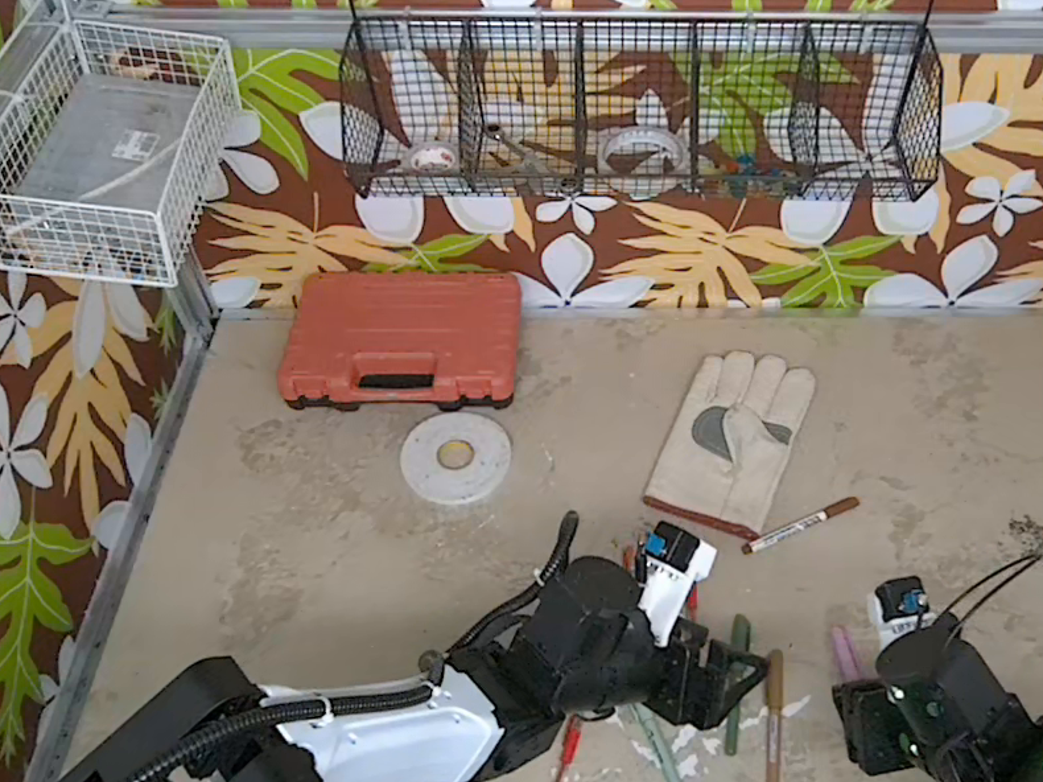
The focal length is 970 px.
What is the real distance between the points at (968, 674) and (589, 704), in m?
0.27
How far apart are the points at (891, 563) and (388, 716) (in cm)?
62.1
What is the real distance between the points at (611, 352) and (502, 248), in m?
0.18
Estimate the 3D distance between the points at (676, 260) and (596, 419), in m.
0.24
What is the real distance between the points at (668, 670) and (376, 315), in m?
0.63
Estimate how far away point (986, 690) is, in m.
0.64
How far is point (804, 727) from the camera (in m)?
0.90
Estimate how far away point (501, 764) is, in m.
0.65
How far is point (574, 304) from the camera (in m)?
1.26
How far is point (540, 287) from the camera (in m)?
1.24
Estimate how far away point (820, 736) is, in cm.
88.9
